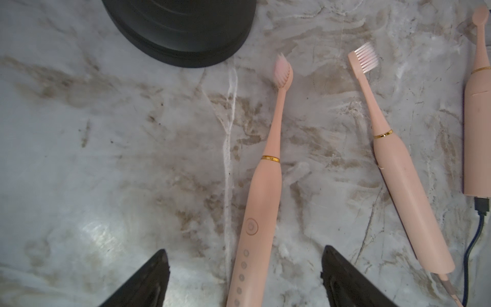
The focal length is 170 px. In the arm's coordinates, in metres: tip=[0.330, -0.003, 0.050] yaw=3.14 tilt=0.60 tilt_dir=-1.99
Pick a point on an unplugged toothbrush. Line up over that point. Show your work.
Unplugged toothbrush: at (249, 274)
Where the gripper would land: (228, 232)
Gap right in the image: about 0.011 m
Gap up in the image: about -0.021 m
Image right, in the arm's axes = (cos(yaw), sin(yaw)) = (cos(3.14), sin(3.14)) = (-1.000, 0.002)
Image up, in the arm's axes = (-sin(yaw), cos(yaw)) = (-0.002, -1.000)
Move = gap right * image right + gap up * image up = 0.011 * (-1.000, 0.002) + (-0.021) * (-0.002, -1.000) = (-0.011, 0.021) m
New position = tip + move = (0.330, -0.003) + (-0.011, 0.021) = (0.319, 0.018) m
Distance to move = sqrt((-0.011)^2 + 0.021^2) = 0.024 m
Lined up before moving (within 0.02 m)? 0.024 >= 0.02, so no
